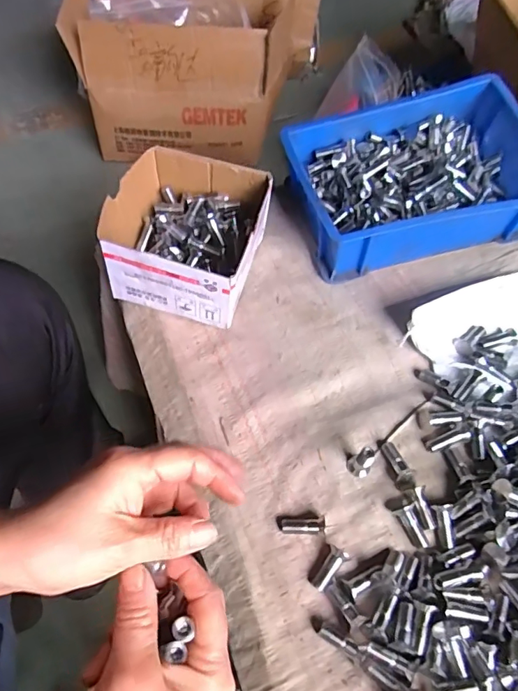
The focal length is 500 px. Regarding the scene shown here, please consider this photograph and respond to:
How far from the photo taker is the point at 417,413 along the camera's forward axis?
0.47 meters

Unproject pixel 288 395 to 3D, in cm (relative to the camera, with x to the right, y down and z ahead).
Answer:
(2.8, 4.8, 47.1)

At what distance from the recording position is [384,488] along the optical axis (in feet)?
1.41

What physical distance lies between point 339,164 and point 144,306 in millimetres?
276

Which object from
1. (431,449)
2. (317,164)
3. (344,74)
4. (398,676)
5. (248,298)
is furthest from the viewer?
(344,74)

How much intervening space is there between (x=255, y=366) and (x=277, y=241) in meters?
0.17

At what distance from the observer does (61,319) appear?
402 millimetres

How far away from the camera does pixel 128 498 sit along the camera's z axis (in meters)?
0.25

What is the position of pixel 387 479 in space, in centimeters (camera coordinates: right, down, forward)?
(11.1, 11.7, 43.5)

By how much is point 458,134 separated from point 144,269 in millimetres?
400

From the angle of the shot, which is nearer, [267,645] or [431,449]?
[267,645]

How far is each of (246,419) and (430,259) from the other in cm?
28.8

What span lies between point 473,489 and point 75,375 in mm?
359

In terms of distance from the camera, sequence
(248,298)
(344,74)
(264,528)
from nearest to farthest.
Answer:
(264,528), (248,298), (344,74)

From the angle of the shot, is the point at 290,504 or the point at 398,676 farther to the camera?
the point at 290,504

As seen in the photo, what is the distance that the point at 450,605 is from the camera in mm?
376

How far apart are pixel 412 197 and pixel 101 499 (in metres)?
0.46

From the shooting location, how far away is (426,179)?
562 mm

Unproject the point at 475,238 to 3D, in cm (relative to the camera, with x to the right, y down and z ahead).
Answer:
(23.5, -11.6, 56.0)

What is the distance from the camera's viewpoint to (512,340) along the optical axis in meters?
0.52

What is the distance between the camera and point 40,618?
24.19 inches

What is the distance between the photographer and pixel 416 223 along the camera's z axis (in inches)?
19.63

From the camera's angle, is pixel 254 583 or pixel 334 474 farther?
pixel 334 474
